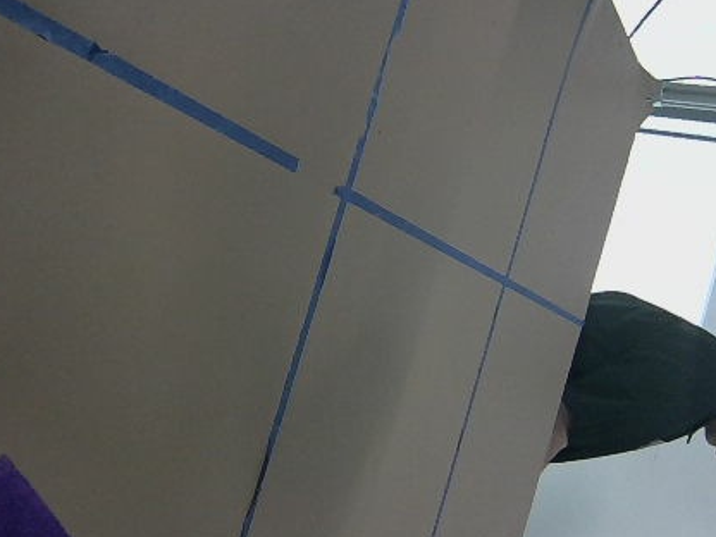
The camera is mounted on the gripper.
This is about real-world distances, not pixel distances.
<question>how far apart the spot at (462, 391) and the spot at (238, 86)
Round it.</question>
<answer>55 centimeters</answer>
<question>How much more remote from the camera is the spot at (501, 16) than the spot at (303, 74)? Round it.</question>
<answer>25 centimeters</answer>
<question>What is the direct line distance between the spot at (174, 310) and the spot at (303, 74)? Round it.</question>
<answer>18 centimeters</answer>
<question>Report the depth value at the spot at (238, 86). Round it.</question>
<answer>48 centimeters</answer>
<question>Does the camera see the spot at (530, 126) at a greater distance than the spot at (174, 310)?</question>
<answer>yes</answer>
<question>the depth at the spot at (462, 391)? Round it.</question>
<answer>93 centimeters</answer>
